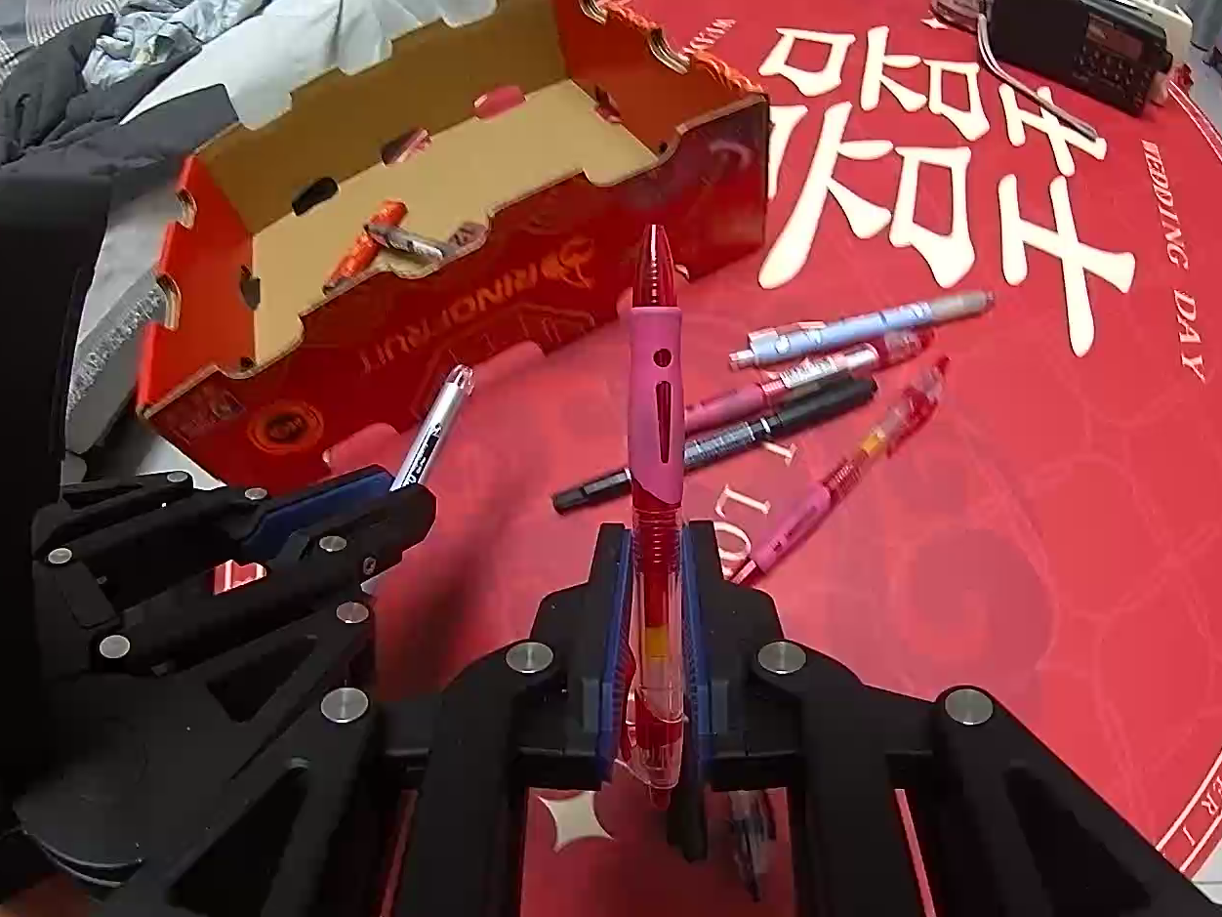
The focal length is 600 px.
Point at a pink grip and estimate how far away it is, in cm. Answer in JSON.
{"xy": [653, 327], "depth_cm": 11.8}
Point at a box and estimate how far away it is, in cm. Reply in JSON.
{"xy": [572, 133], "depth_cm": 38.0}
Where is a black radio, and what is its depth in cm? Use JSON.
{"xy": [1054, 27], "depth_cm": 35.3}
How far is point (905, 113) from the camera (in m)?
0.37
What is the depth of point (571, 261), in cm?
24.2
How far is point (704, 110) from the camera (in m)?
0.27
